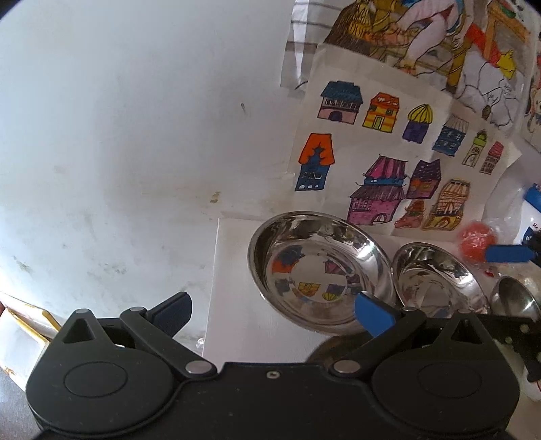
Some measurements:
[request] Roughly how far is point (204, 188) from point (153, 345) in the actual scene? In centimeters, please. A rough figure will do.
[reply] ~26 centimeters
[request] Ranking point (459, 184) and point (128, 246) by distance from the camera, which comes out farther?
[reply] Point (128, 246)
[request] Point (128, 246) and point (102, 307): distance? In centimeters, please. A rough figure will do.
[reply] ~26 centimeters
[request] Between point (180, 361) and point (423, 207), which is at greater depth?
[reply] Point (423, 207)
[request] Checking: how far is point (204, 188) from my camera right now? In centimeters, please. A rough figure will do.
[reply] ~31 centimeters
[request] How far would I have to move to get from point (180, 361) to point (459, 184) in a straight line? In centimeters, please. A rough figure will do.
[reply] ~42 centimeters
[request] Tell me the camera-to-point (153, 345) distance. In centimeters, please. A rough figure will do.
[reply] ~7 centimeters
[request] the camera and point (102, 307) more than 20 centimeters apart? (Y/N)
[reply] Y
